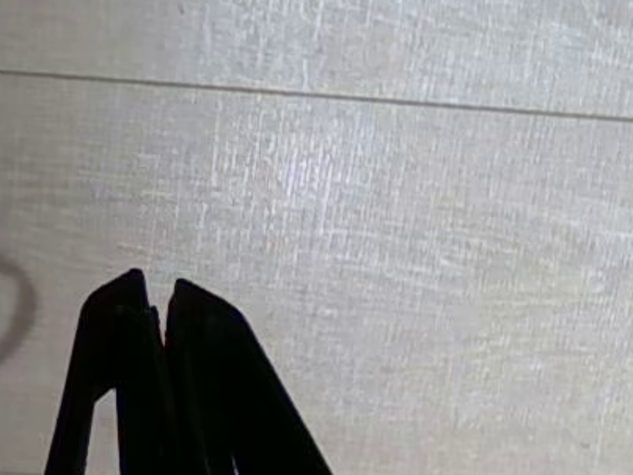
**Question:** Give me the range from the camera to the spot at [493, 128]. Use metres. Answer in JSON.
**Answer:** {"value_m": 0.515}

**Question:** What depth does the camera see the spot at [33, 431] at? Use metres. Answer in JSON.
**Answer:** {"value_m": 0.479}

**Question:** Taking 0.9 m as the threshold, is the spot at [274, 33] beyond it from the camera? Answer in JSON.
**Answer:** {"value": false}

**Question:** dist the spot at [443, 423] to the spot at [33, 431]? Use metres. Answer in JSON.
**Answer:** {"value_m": 0.204}

